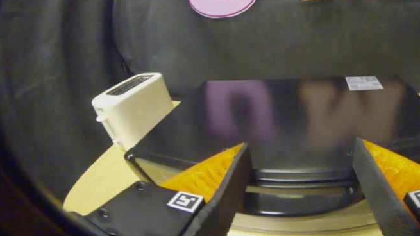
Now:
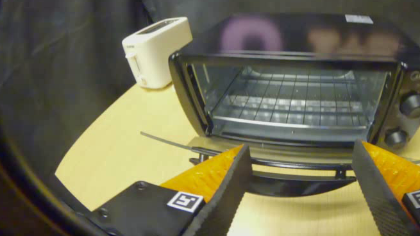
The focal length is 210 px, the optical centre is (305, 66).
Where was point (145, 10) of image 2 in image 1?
[121, 58]
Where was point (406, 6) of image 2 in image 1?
[408, 44]
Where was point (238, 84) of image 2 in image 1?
hidden
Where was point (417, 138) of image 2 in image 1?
out of view
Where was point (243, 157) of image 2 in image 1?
on the gripper
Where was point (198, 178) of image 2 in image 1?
on the gripper
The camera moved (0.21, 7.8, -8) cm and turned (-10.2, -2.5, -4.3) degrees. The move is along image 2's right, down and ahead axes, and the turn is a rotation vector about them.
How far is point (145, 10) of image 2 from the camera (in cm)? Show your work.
Same point in image 1: (121, 58)
Lens distortion: too large to triangulate
Estimated depth ≈ 69.6 cm
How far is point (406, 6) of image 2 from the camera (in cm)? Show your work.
Same point in image 1: (408, 44)
Lens distortion: too large to triangulate
Estimated depth ≈ 62.6 cm
